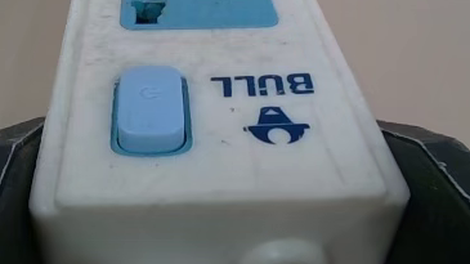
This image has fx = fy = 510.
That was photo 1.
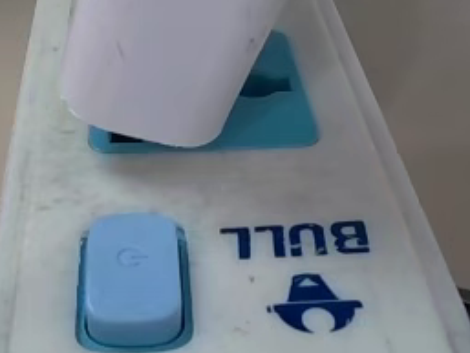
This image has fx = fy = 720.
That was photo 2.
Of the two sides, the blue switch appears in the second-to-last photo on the left.
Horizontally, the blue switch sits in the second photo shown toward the left.
